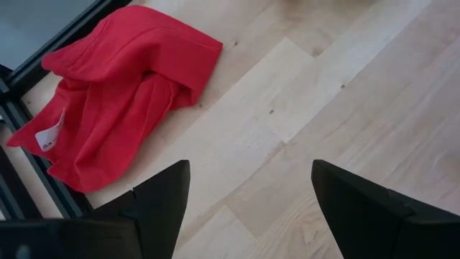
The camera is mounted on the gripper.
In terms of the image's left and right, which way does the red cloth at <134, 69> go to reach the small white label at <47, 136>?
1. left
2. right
1.
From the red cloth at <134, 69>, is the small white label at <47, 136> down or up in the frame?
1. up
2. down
2.
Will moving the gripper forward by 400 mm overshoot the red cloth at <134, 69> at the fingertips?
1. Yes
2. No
1.
